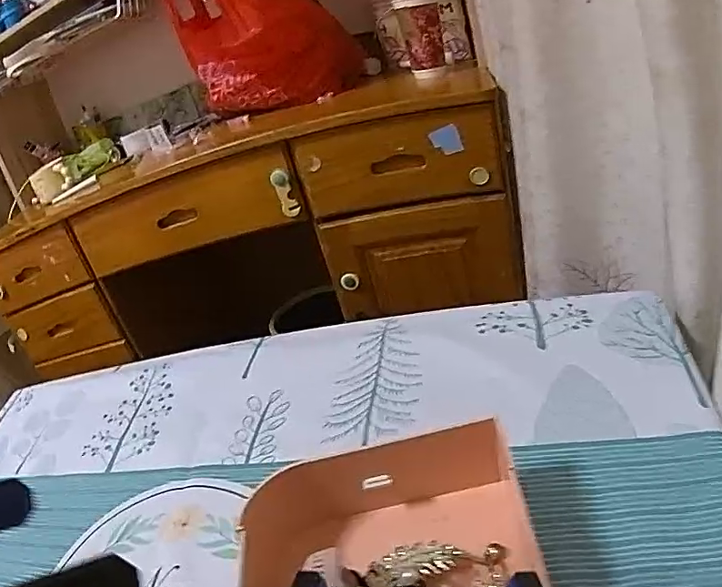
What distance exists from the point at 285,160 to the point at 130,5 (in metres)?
0.582

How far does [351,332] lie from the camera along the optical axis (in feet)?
1.443

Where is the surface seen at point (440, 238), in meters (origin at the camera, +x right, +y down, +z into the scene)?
(0.136, -0.098, 0.968)

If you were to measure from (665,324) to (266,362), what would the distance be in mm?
303

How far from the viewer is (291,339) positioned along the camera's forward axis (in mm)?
454

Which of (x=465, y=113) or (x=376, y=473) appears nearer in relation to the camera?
(x=376, y=473)

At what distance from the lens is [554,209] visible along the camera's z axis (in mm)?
587

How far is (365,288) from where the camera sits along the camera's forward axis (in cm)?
103.5

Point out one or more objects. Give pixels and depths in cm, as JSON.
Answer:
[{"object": "red bag", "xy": [259, 43], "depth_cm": 95.2}, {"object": "tree-print cloth", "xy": [377, 361], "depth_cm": 39.8}, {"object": "teal striped mat", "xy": [650, 543], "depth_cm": 22.0}, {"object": "peach open box", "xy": [377, 489], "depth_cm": 27.3}, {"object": "wooden desk", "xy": [250, 207], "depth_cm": 98.2}]

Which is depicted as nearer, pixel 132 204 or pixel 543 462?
pixel 543 462

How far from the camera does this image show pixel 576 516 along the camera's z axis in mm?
245

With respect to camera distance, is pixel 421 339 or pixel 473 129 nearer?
pixel 421 339

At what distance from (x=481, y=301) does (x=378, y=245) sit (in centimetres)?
21.7

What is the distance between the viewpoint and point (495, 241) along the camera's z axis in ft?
3.143

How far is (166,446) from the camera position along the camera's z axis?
1.257 feet

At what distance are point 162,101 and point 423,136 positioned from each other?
2.911ft

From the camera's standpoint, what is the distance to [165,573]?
0.925ft

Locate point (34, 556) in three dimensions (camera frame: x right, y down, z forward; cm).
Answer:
(-24.7, 17.2, 32.4)
